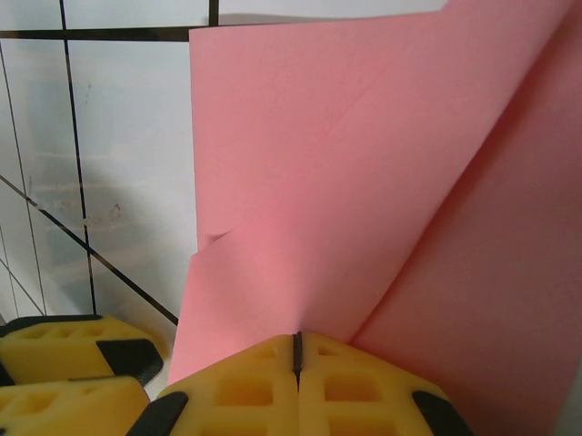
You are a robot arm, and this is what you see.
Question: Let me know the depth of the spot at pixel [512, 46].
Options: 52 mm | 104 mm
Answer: 52 mm

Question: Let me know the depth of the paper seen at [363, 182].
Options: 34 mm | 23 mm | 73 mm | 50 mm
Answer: 73 mm

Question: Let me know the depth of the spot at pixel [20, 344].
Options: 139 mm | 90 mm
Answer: 139 mm

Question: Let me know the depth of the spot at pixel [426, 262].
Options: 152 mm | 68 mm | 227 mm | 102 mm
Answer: 68 mm

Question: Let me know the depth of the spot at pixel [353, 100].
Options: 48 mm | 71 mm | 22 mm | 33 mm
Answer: 71 mm

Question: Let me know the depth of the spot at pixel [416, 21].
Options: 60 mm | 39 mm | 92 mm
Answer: 60 mm

